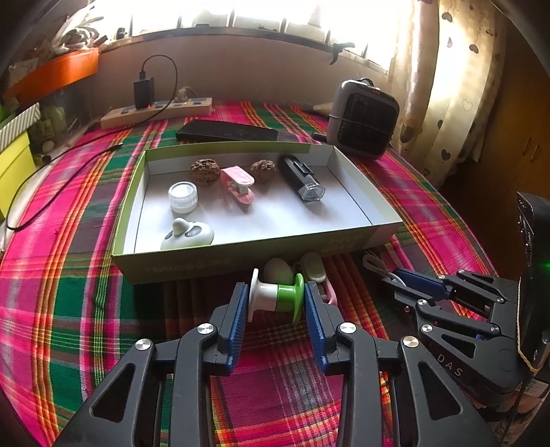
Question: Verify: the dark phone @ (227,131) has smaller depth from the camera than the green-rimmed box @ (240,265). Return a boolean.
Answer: false

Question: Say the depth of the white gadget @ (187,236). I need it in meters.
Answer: 0.135 m

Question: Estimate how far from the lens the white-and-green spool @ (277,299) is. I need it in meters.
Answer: 0.116 m

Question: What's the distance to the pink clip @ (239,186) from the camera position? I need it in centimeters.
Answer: 19.6 cm

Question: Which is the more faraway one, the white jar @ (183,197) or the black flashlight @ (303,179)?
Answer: the black flashlight

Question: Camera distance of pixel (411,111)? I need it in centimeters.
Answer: 38.8 cm

